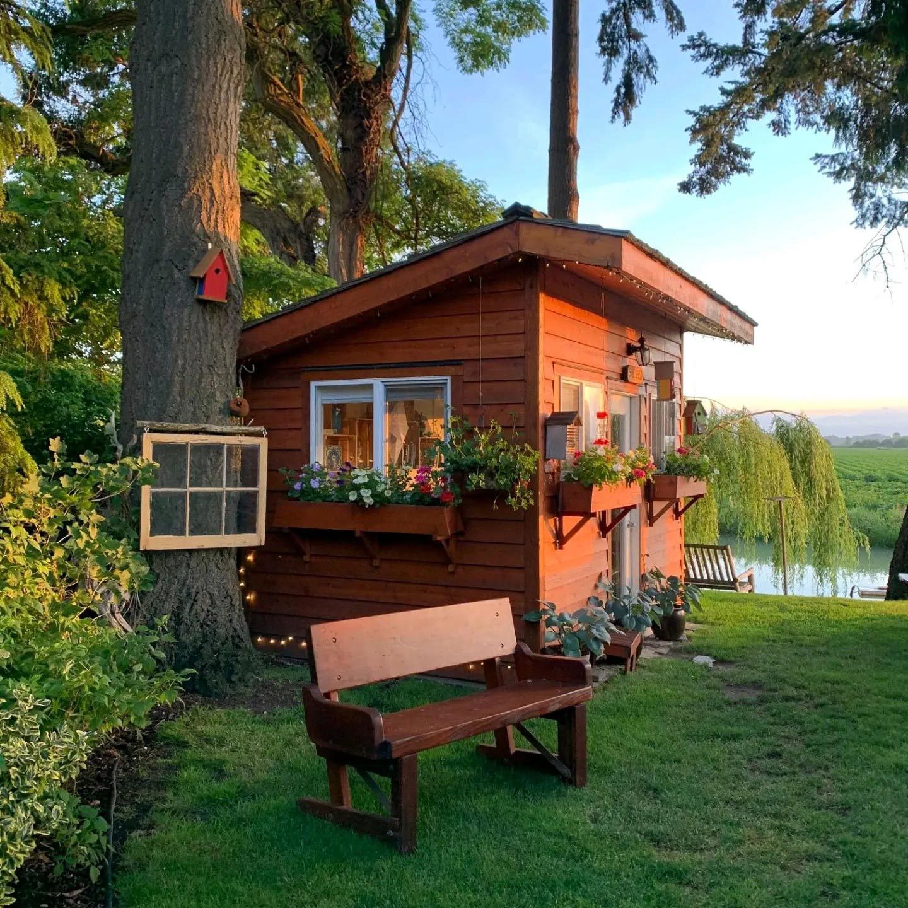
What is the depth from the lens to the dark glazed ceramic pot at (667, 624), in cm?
743.8
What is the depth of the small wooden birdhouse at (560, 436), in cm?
566.0
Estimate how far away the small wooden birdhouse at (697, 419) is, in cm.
914.1
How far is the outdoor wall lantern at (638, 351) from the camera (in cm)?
769.1
